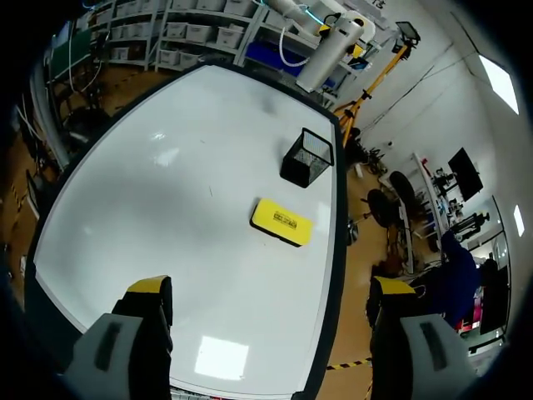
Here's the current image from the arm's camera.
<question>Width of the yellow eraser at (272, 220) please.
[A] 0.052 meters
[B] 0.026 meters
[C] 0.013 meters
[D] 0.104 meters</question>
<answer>A</answer>
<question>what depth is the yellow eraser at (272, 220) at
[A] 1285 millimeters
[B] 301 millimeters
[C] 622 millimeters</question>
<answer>B</answer>
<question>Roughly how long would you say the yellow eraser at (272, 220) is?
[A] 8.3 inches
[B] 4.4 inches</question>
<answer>B</answer>
